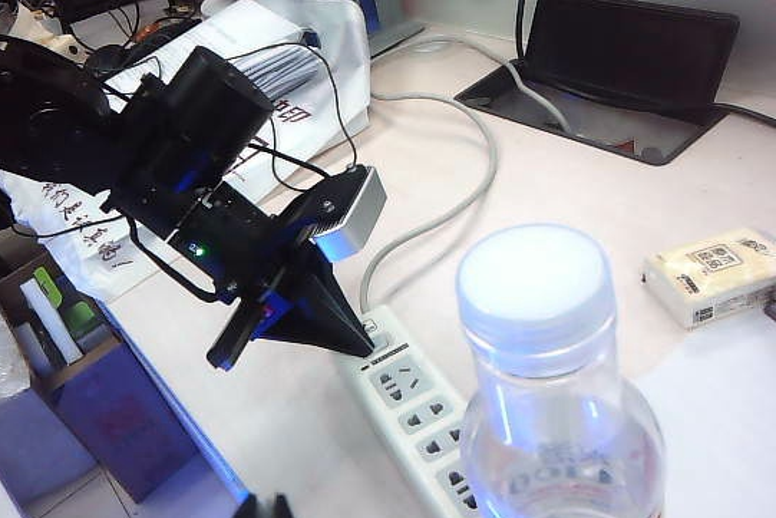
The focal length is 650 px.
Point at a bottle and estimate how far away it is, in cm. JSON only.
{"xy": [561, 441], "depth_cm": 18.8}
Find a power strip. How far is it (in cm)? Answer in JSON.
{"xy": [413, 408], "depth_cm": 42.2}
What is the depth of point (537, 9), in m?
0.76
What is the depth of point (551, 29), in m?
0.75
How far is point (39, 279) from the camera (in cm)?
125.3
